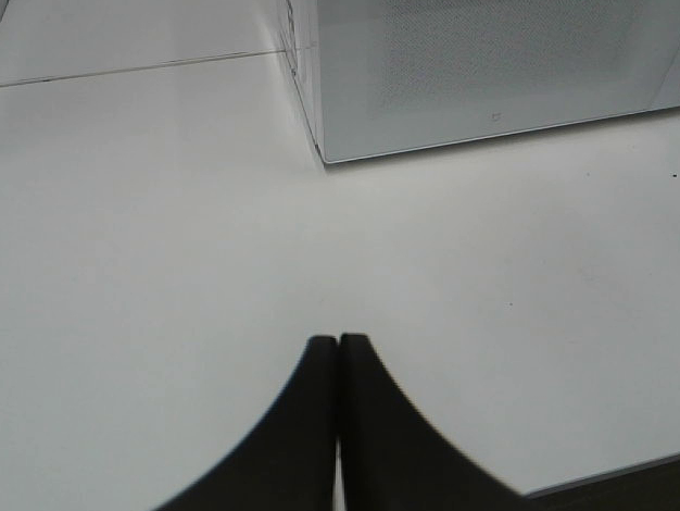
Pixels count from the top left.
> Find the depth of the spot at (123,436).
The camera's distance to the spot at (123,436) comes out to 368 mm.
> Please tell me whether the spot at (155,121) or the spot at (97,279) is farther from the camera.
Of the spot at (155,121) and the spot at (97,279), the one with the larger depth is the spot at (155,121).
> How do the spot at (130,486) and the spot at (608,45) compare, which is closer to the camera?
Comparing the spot at (130,486) and the spot at (608,45), the smaller distance from the camera belongs to the spot at (130,486).
> What's nearer the camera in this picture, the spot at (450,23) or the spot at (96,438)?
Between the spot at (450,23) and the spot at (96,438), the one more in the foreground is the spot at (96,438).
> how far away is the spot at (155,121) from the spot at (608,45)
The segment joining the spot at (608,45) and the spot at (155,121) has a length of 469 mm.
> I need the actual distance from the spot at (450,23) to the spot at (97,279), not the on-screen one.
The direct distance between the spot at (450,23) and the spot at (97,279) works out to 364 mm.
